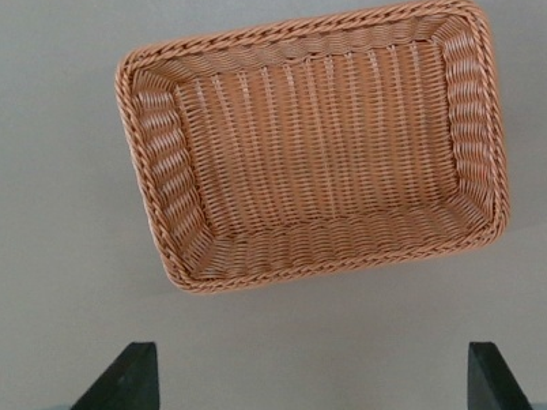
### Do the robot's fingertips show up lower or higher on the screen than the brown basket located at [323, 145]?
In the image, the robot's fingertips appear lower than the brown basket located at [323, 145].

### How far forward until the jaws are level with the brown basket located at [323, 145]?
It's 0.389 metres.

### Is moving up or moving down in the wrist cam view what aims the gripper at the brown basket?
Nudge it up.

